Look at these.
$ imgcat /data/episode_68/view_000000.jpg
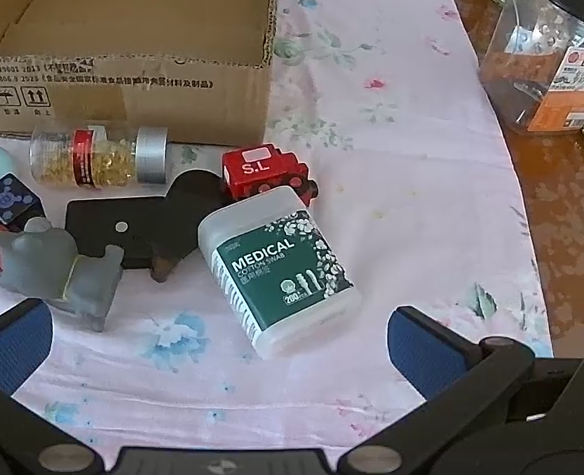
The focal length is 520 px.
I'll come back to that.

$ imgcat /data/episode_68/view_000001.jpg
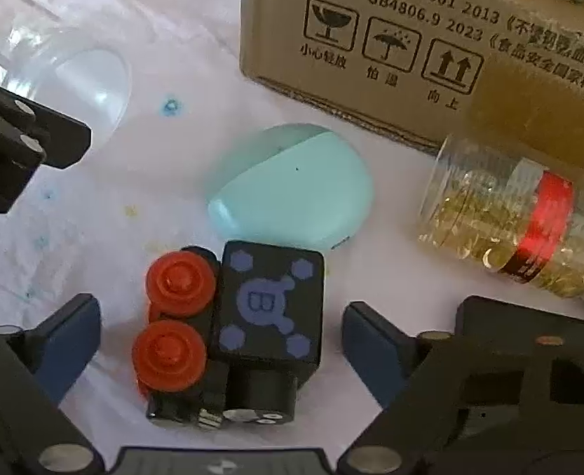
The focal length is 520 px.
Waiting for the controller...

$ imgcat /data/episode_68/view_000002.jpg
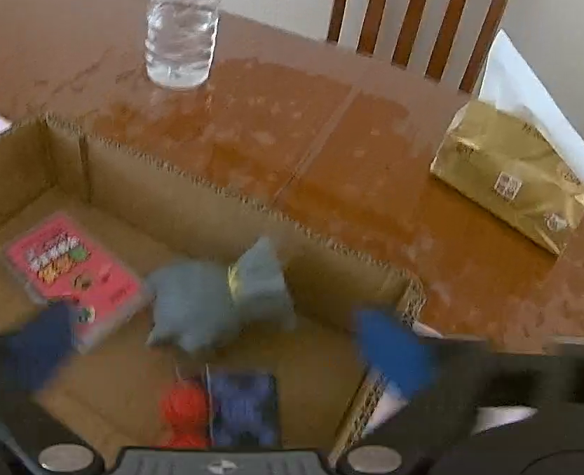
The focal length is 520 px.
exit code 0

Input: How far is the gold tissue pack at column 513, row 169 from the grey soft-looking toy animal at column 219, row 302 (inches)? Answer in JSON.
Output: {"result_in": 9.8}
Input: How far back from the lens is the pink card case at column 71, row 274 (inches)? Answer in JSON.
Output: {"result_in": 10.8}
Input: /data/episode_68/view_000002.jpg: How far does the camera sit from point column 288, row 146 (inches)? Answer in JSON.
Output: {"result_in": 16.5}
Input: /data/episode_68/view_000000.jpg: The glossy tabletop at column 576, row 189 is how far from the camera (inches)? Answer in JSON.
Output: {"result_in": 15.7}
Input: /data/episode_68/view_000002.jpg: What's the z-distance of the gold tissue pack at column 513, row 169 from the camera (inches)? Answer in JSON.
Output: {"result_in": 14.5}
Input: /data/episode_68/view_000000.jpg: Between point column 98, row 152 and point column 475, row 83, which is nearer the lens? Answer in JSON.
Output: {"result": "point column 98, row 152"}
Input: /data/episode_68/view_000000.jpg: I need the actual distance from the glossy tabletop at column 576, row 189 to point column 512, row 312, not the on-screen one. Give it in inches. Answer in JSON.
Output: {"result_in": 5.9}
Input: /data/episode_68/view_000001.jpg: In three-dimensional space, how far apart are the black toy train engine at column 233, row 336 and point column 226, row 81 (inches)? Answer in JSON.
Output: {"result_in": 5.1}
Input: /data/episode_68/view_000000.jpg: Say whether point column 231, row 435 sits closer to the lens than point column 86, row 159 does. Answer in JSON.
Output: {"result": true}
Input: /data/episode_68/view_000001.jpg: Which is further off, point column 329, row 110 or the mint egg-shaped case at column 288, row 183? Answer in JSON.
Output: {"result": "point column 329, row 110"}
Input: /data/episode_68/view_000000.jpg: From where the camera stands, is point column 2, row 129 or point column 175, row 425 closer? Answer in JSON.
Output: {"result": "point column 175, row 425"}
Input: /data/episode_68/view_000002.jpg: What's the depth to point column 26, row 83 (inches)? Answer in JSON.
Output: {"result_in": 16.7}
